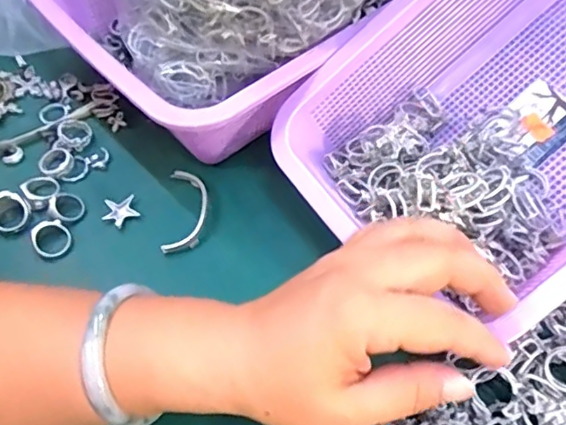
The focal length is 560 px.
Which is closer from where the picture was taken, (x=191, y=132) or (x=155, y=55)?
(x=191, y=132)

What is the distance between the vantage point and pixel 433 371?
0.763 ft

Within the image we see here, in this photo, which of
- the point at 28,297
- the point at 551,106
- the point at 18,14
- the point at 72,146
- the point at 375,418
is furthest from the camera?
the point at 18,14

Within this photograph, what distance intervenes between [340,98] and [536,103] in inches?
5.04

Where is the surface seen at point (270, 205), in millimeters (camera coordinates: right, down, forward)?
(-9, -5, 405)

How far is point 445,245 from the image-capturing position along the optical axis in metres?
0.243

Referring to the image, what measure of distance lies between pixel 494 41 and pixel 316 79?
0.138 m

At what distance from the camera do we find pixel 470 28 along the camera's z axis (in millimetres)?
380

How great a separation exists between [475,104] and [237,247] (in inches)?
7.44

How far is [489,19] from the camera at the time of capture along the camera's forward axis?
0.383 m

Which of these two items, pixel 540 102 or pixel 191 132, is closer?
pixel 191 132

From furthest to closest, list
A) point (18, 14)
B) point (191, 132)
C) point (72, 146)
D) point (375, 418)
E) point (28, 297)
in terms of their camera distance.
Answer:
point (18, 14) > point (72, 146) > point (191, 132) > point (28, 297) > point (375, 418)

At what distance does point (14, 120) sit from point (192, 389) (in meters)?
0.289

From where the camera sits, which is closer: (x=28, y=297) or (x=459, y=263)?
(x=459, y=263)

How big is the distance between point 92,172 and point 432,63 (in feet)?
0.819

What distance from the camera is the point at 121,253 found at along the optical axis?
361 millimetres

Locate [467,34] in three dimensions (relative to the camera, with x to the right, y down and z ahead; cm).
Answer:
(12.6, -12.2, 38.1)

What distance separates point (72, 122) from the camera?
1.376ft

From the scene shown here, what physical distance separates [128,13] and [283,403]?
0.936ft

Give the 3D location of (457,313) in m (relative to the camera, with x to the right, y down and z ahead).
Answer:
(0.070, 0.041, 0.224)

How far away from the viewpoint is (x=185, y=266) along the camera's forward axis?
1.197 ft

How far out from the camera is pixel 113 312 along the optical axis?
257 mm

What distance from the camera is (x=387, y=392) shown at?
0.229 meters
